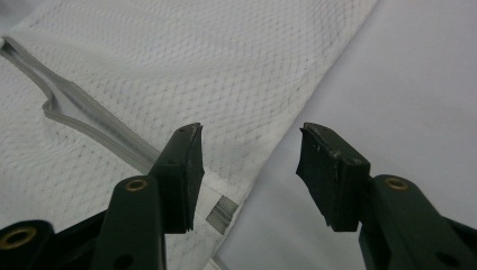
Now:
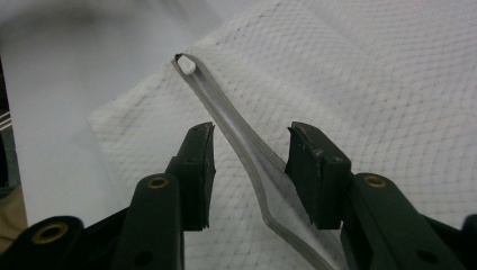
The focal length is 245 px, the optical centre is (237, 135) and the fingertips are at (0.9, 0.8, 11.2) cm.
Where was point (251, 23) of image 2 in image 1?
[56, 5]
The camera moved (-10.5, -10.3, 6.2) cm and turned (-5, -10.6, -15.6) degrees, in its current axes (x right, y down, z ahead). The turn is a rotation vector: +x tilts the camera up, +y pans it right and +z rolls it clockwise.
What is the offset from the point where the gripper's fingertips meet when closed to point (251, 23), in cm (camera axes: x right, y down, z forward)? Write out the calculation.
Match in image 1: (56, 5)
Lens distortion: small
With the camera's turn undone = (56, 5) rotated by (5, 10.6, 15.6) degrees = (151, -46)
Parallax in x = 151 − 251 = -100 px
Pixels from centre = 151 − 237 = -86 px
Depth = (focal length × move right − pixels from centre × move ahead) / parallax = (245 × (-10.5) − (-86) × 6.2) / (-100) = (-2572.5 − (-533.2)) / (-100) = -2039.3 / (-100) = 20.4 cm
Right of the camera = (x − centre x) × depth / focal length = (251 − 237) × 20.4 / 245 = 1.2 cm
Down from the camera = (y − centre y) × depth / focal length = (23 − 135) × 20.4 / 245 = -9.3 cm
From the fingertips = (right, down, depth) − fingertips = (1.2, -9.3, 20.4) − (0.9, 0.8, 11.2) = (0.3, -10.1, 9.2) cm
Between the fingers? no
